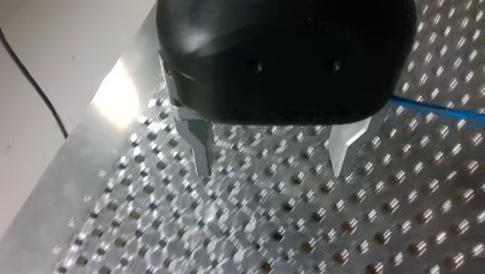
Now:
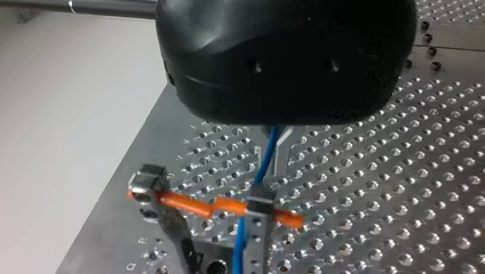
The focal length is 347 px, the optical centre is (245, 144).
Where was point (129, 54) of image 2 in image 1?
out of view
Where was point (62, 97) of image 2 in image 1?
out of view
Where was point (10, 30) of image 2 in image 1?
out of view
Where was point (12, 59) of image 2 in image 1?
out of view
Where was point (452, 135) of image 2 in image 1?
out of view
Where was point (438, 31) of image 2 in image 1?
out of view
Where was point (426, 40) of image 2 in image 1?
out of view
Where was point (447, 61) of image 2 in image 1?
out of view
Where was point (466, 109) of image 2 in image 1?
out of view
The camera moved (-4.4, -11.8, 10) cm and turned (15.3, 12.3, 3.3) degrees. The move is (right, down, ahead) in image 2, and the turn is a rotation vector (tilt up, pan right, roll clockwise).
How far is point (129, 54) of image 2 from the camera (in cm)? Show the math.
Same point in image 1: out of view, so can't triangulate
Estimated depth ≈ 171.0 cm
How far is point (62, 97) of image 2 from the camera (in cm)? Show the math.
Same point in image 1: out of view, so can't triangulate
Estimated depth ≈ 150.1 cm
